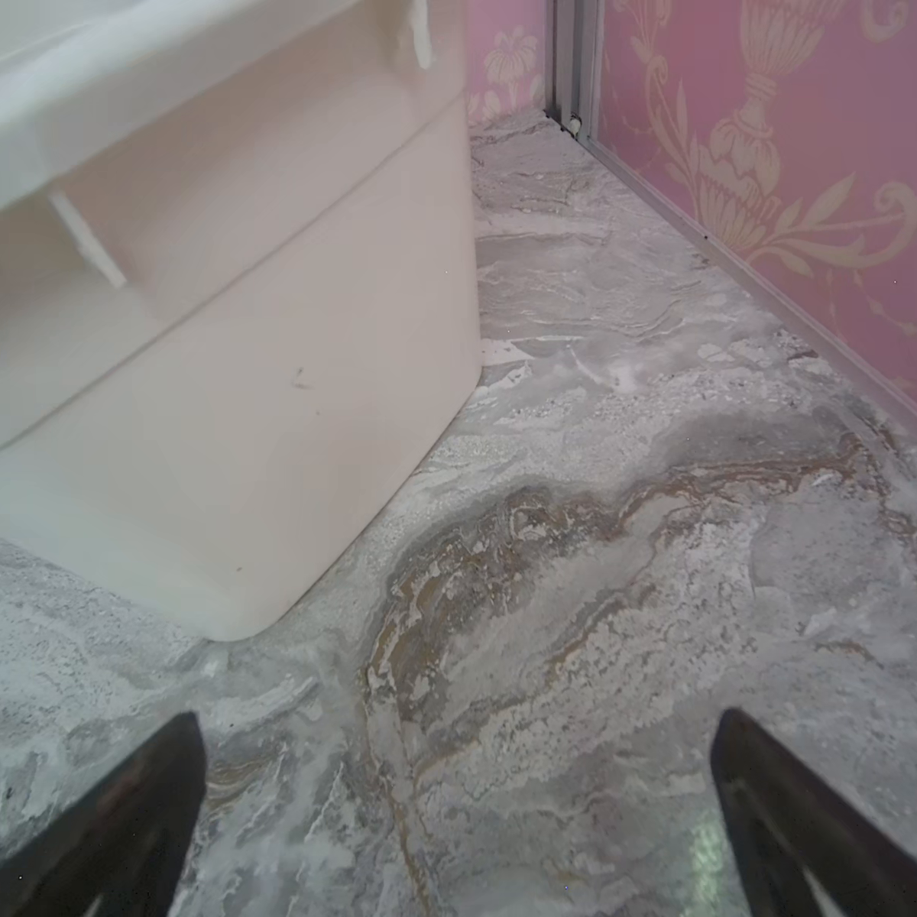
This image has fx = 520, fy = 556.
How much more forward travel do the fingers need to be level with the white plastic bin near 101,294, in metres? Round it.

Around 0.04 m forward.

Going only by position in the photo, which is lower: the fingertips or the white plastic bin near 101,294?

In the photo, the fingertips appear lower than the white plastic bin near 101,294.

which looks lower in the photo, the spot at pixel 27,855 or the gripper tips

The spot at pixel 27,855 is lower in the photo.

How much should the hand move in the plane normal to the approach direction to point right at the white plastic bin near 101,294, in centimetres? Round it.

Move the gripper 7 cm left and 7 cm up.

